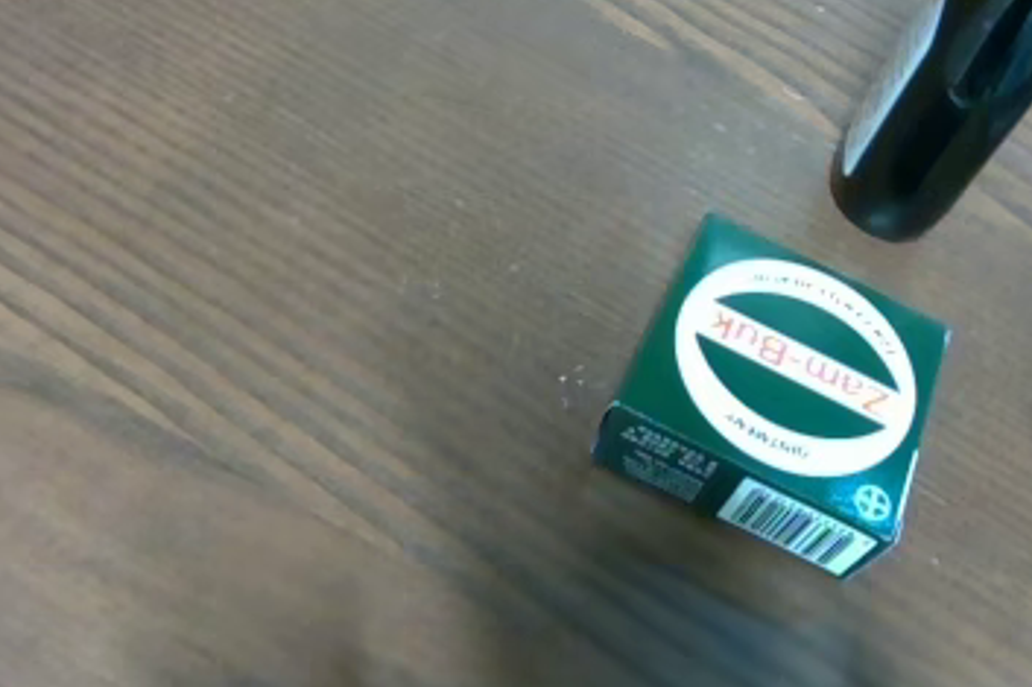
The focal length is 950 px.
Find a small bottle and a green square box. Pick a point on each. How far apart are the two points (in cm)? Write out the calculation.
Small bottle: at (989, 39), depth: about 21.4 cm
Green square box: at (770, 410), depth: about 20.0 cm
Offset in the image plane: about 10.0 cm
Depth offset = 21.4 - 20.0 = 1.4 cm
Straight-line distance = sqrt(offset in the image plane^2 + depth offset^2) = sqrt(10.0^2 + 1.4^2) = 10.1 cm
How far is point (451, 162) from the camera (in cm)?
24.6
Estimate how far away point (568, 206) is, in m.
0.248
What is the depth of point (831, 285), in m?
0.221
